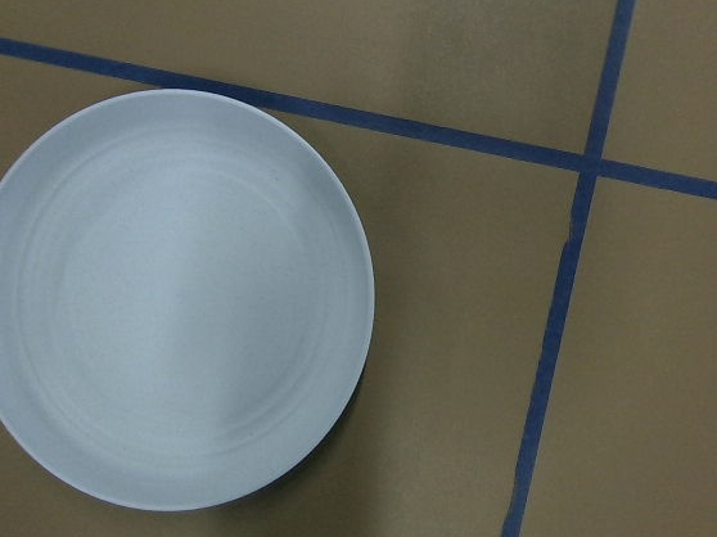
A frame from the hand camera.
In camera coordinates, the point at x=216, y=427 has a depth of 342 mm.
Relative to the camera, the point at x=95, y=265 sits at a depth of 347 mm.
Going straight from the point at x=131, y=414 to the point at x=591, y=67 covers 329 mm.
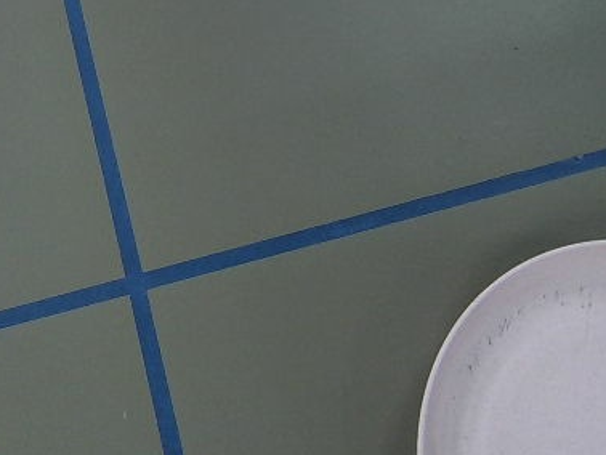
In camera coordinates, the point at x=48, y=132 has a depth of 437 mm.
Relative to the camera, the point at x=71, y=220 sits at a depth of 426 mm.
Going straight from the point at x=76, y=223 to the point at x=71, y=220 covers 4 mm.
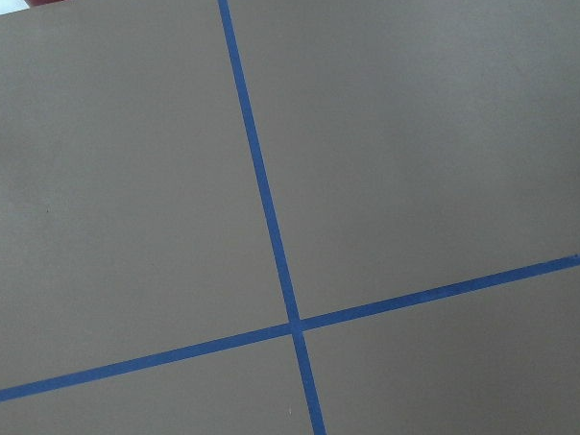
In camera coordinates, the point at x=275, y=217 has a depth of 426 mm.
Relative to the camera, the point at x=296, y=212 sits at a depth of 427 mm.
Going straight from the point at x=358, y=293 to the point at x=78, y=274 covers 261 mm.
